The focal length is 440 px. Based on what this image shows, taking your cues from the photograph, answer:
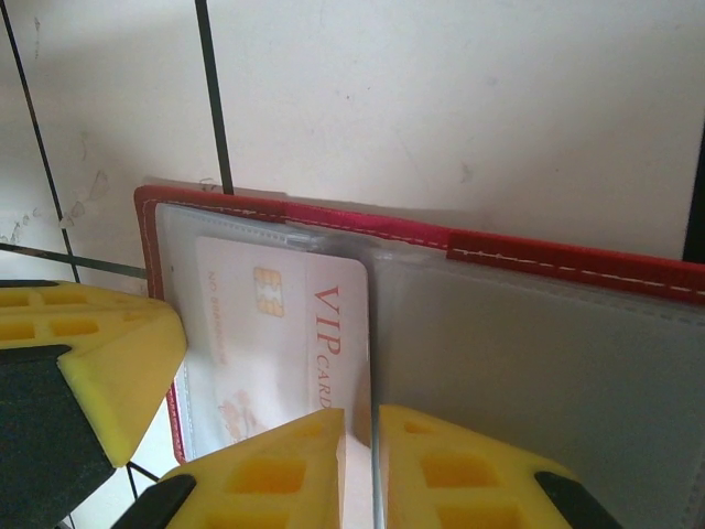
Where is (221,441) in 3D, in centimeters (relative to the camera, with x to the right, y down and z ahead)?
(-4.1, 5.4, 13.6)

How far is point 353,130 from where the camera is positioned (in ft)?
0.293

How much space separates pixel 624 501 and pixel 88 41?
0.175m

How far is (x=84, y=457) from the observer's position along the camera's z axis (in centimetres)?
10.0

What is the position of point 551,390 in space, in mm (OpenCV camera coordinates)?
(35, 21, 76)

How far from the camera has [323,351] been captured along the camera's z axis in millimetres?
102

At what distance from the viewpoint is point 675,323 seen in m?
0.063

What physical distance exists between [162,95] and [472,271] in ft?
0.315

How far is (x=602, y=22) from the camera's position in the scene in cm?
6.2

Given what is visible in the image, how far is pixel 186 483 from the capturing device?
0.203 feet

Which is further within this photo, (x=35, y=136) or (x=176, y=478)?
(x=35, y=136)

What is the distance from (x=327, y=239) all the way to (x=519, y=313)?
0.042m

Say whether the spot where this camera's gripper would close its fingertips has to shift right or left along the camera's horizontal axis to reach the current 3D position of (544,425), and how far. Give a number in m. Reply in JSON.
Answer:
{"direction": "right", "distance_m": 0.033}

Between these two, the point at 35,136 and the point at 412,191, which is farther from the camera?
the point at 35,136

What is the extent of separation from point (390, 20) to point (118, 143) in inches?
3.89

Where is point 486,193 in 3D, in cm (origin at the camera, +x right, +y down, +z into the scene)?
(2.4, -1.4, 7.8)

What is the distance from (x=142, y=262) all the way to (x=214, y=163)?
5.4cm

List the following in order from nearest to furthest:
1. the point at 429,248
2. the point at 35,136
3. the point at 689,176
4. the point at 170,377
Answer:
1. the point at 689,176
2. the point at 429,248
3. the point at 170,377
4. the point at 35,136

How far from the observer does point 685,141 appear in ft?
0.199

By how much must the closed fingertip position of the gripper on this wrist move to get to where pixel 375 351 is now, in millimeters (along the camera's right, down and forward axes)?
(3, -17, 2)

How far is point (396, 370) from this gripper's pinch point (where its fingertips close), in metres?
0.015

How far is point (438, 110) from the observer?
7.8 cm

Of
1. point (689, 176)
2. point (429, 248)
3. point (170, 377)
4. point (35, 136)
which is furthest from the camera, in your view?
point (35, 136)

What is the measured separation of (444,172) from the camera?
0.081 meters

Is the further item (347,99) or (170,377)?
(170,377)

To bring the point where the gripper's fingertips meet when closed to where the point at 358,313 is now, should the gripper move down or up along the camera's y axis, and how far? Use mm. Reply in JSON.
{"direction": "up", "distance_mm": 25}

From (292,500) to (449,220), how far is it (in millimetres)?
55
